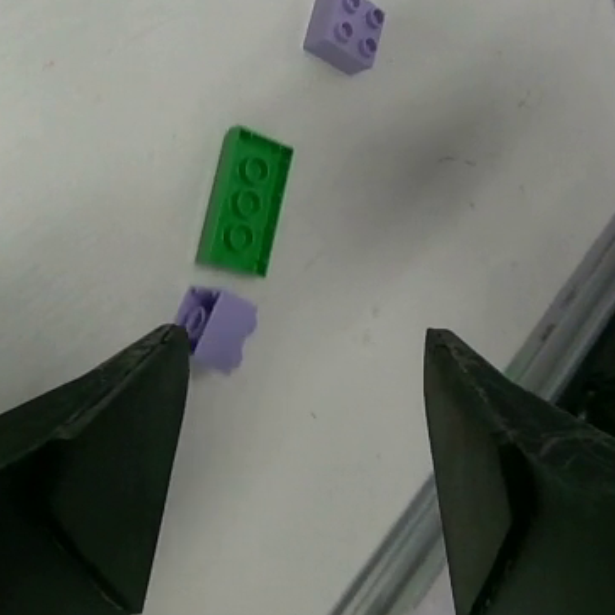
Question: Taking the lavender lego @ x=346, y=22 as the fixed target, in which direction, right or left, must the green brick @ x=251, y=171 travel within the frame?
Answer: right

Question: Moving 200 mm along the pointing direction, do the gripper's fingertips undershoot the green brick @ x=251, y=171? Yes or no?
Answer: no

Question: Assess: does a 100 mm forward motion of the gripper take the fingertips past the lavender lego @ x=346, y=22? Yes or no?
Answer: no

